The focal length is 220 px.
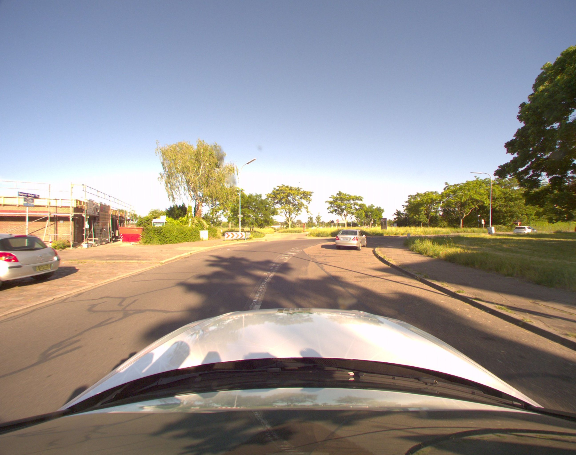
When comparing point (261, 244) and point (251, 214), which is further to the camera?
point (251, 214)

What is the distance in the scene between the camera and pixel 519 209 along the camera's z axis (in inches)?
1810

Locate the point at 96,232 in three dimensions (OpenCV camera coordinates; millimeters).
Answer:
(-18657, 592, 20541)

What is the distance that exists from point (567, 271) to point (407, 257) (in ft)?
17.7

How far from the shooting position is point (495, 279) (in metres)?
5.85

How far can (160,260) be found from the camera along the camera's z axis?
10529 mm

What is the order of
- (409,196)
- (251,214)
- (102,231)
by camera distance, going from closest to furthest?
(102,231), (251,214), (409,196)

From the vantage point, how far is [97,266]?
9138 millimetres

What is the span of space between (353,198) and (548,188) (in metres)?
44.6

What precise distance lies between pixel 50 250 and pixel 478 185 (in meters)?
63.8

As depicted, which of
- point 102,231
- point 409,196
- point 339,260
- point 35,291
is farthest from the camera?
point 409,196

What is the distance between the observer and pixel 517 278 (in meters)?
5.81

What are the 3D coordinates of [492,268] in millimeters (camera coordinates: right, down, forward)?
(6423, 1330, 6922)

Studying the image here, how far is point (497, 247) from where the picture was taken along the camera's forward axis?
473 inches

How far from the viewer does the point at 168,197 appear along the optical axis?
93.3 ft

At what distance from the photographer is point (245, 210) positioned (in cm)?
2969

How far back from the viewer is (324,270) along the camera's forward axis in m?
7.74

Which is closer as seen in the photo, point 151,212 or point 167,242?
point 167,242

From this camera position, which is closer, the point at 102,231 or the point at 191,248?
the point at 191,248

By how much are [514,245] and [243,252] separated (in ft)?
55.1

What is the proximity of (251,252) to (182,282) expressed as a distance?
6.86m

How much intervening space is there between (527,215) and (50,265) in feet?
235

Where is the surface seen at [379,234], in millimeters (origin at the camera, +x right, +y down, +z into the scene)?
(14630, 1303, 35858)
